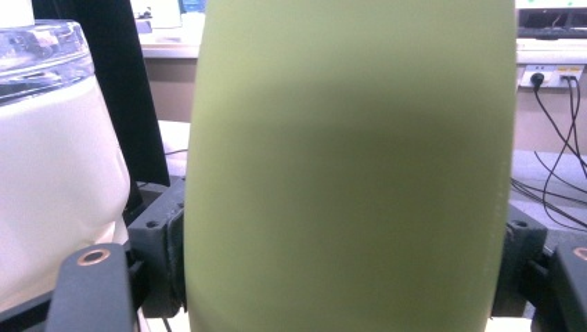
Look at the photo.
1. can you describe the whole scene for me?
a big, smooth green object fills the middle of the view, with black gripper parts on both sides. a white rounded container with a clear glassy end is at the left edge. behind them there's a desk area with dark cables hanging from sockets on the right.
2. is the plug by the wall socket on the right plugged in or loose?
plugged in
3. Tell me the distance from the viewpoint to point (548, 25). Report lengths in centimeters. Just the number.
130.1
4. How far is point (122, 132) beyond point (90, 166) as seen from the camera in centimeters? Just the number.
119.4
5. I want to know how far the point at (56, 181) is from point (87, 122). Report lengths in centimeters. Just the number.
2.2
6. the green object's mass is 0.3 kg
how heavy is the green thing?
0.3 kg
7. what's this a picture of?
a close-up of a smooth olive green object between the black jaws of a gripper, with a desk area behind it.
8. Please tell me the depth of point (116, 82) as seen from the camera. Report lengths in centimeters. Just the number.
119.3
